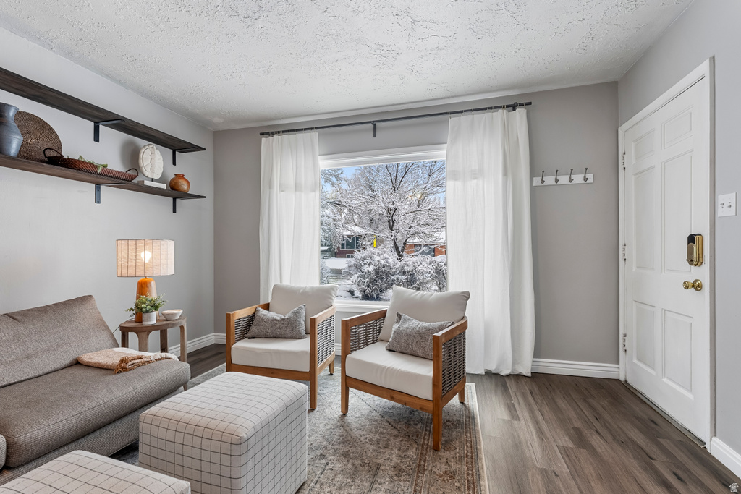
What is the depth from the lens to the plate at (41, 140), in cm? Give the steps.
Edge pixels: (35, 115), (35, 161)
Physical size across the line of sight ≈ 29.8 cm
Size in pixels = 161 - 115 = 46 px
Focal length ≈ 290 px
Distance = focal length × physical size / size in pixels = 290 × 29.8 / 46 = 187.9 cm
